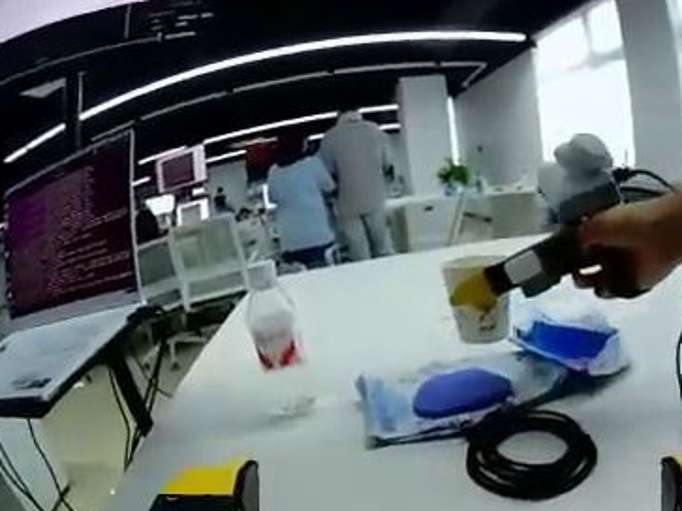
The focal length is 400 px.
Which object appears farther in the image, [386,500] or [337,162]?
[337,162]

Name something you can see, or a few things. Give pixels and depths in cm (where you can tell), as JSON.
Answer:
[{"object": "blue pouch", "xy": [461, 391], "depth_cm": 39.8}, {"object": "water bottle", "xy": [279, 339]}, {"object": "paper cup", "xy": [476, 299], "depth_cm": 34.9}, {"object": "black cable coil", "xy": [530, 451]}]

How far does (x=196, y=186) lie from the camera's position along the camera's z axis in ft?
11.359

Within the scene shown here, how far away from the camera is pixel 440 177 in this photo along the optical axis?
12.981 ft

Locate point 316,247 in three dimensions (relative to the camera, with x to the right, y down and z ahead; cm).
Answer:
(-17.4, -6.1, 283.3)

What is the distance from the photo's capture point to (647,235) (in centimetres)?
24.2

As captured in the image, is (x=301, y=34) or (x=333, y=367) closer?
(x=333, y=367)

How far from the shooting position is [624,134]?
279.8 cm

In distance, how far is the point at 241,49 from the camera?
3973mm

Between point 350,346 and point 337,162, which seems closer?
point 350,346

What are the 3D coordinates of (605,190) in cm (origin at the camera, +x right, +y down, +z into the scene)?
(21.7, -6.1, 27.8)

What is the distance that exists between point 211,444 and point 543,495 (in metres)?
0.357

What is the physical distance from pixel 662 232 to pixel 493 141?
5.964 meters

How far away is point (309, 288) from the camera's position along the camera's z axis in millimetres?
1037

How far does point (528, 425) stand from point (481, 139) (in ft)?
20.615

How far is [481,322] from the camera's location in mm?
368

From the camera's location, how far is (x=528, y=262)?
12.04 inches

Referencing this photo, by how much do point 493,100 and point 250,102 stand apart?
3716 mm
